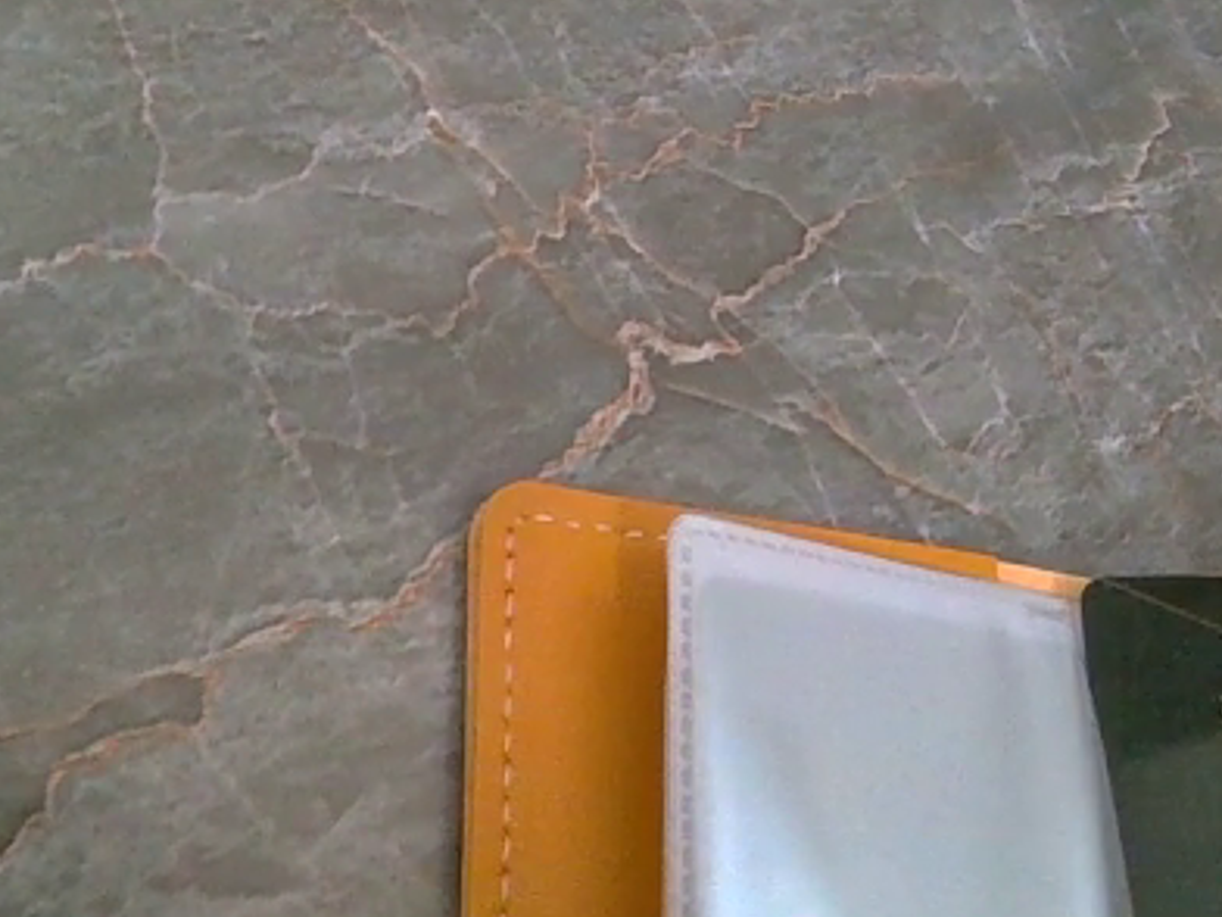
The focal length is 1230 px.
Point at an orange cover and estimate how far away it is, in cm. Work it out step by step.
Pixel: (565, 650)
Edges: (466, 897), (659, 902)
Apparent size = √((659 - 466)² + (902 - 897)²) = 193 px
True size ≈ 1.7 cm
Distance from the camera = focal length · true size / apparent size = 1230 · 1.7 / 193 = 10.8 cm
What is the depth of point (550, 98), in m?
0.126
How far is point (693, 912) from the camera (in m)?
0.105
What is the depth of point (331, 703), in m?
0.100
